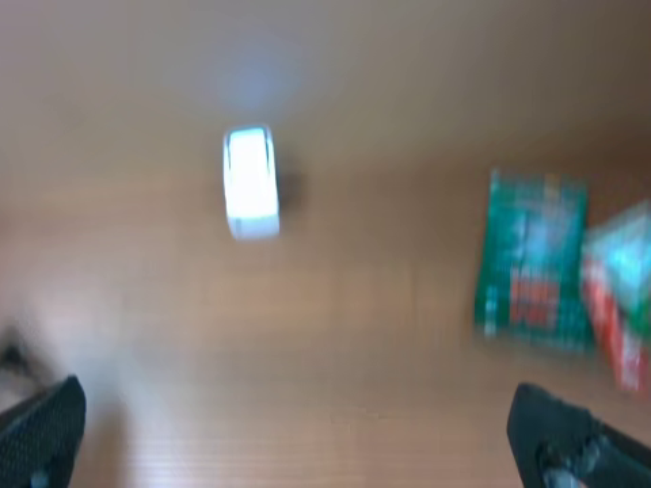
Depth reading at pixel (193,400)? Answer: 21.1 inches
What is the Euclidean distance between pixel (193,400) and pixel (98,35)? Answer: 23.2 inches
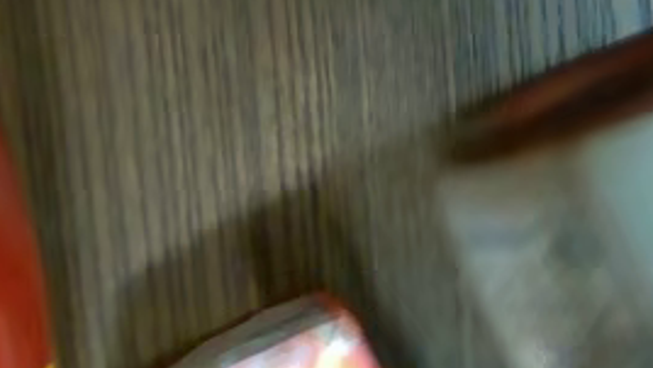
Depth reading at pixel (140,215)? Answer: 6.2 inches
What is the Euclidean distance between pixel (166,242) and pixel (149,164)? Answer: 0.6 inches
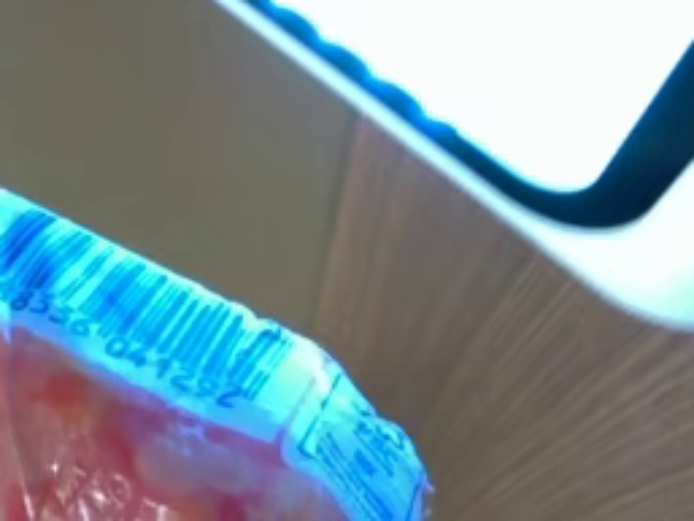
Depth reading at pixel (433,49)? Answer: 4.7 inches
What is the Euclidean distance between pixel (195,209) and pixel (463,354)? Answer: 4.9 inches
